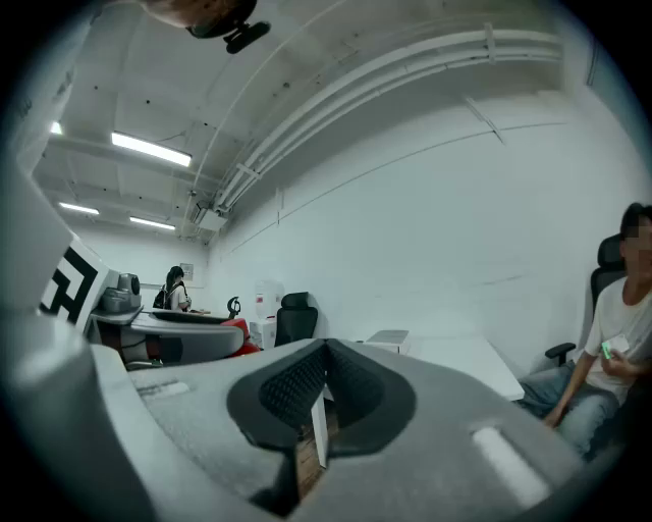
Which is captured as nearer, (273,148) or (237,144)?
(273,148)

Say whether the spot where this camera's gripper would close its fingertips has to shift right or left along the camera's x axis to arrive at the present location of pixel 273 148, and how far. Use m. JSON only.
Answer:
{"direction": "left", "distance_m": 0.690}

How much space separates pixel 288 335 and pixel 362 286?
2.769 ft

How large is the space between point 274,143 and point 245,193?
1875mm

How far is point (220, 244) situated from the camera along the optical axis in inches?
146.53

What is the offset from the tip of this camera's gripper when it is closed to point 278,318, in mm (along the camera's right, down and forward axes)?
(-501, 547, 1403)

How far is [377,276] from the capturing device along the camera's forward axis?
1.112m

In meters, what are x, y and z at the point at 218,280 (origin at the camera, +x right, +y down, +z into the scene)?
(-2.781, 0.507, 3.441)

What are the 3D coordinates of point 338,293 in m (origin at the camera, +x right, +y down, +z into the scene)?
(0.097, 0.274, 1.295)

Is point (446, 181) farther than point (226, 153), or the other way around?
point (226, 153)

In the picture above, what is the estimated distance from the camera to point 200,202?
2.605 meters

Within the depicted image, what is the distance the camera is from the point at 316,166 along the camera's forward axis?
5.685 feet

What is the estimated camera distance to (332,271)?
4.466ft

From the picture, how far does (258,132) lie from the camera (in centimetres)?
186.8

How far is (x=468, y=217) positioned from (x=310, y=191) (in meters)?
1.559

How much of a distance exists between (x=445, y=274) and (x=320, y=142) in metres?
2.121

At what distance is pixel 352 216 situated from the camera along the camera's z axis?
51.62 inches

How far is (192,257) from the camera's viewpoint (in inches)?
166.64

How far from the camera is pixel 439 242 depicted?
2.870 feet

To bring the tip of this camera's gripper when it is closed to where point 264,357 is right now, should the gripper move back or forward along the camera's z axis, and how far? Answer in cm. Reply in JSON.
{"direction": "back", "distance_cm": 3.7}

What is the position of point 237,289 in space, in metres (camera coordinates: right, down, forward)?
(-1.659, 0.519, 2.598)

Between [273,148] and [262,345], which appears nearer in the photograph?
[262,345]

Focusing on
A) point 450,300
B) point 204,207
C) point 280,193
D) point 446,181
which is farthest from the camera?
point 204,207

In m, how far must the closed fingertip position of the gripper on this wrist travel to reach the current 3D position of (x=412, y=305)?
1.032

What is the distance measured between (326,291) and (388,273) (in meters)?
0.577

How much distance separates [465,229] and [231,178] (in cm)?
320.5

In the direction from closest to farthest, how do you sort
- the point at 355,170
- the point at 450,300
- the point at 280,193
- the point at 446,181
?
the point at 450,300
the point at 446,181
the point at 355,170
the point at 280,193
